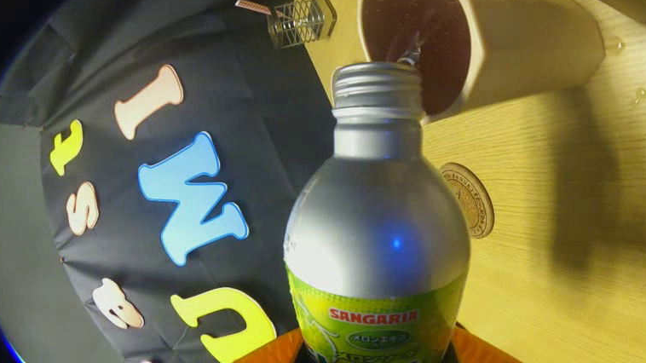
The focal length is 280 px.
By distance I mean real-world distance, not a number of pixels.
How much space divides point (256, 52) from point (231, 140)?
317mm

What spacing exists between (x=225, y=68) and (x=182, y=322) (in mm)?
912

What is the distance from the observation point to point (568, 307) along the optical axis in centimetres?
15.1

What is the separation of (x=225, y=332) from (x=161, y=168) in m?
0.607

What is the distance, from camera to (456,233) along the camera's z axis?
0.250ft

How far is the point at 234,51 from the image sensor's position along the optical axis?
2.464 ft

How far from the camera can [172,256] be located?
74.0 centimetres

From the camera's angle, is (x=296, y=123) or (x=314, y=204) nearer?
(x=314, y=204)

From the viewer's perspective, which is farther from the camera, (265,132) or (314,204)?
(265,132)

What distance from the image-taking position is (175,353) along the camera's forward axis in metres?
0.728

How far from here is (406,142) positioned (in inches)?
3.17

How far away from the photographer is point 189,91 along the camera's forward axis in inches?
29.48

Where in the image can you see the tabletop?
(634, 240)

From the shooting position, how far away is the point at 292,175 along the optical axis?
2.455ft

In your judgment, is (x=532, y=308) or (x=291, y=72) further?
(x=291, y=72)

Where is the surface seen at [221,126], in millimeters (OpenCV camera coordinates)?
(-294, -184, 751)

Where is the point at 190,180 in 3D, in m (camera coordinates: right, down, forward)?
(-0.385, -0.016, 0.747)
